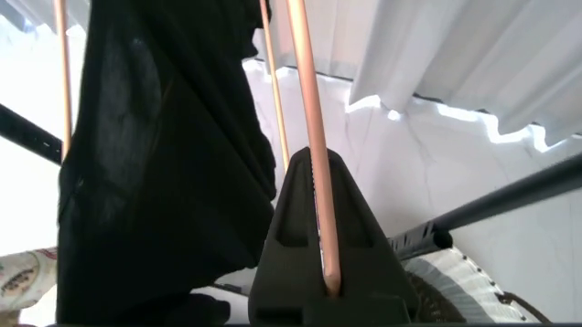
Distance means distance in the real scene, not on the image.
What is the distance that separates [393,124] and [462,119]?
0.936 feet

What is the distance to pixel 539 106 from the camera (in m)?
1.03

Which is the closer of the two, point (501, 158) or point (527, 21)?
point (527, 21)

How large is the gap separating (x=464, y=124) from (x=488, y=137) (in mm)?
103

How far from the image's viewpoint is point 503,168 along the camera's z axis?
3.775 ft

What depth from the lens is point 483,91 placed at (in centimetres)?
111.7

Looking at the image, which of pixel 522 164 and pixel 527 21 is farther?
pixel 522 164

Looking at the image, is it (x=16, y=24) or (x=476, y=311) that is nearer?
(x=476, y=311)

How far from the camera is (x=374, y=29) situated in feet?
2.87

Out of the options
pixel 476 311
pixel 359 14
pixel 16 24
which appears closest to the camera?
pixel 476 311

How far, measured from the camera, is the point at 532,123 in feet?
3.91

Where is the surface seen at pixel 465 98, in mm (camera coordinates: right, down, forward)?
(691, -260, 1170)

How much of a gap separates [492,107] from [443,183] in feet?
1.22

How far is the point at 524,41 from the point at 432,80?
0.31 meters

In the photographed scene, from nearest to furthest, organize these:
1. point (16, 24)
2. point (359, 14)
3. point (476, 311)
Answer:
point (476, 311) → point (359, 14) → point (16, 24)

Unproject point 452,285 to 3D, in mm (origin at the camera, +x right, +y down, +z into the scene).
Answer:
(415, 314, 758)

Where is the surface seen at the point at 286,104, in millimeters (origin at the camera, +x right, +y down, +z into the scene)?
(-17, -256, 1285)

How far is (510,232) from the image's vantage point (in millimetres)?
1070

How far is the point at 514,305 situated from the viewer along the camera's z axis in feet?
1.97

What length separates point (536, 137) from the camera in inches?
46.42

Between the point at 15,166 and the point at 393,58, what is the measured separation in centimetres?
154.8

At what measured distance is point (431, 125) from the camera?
121.4cm

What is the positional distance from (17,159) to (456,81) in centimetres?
178.6
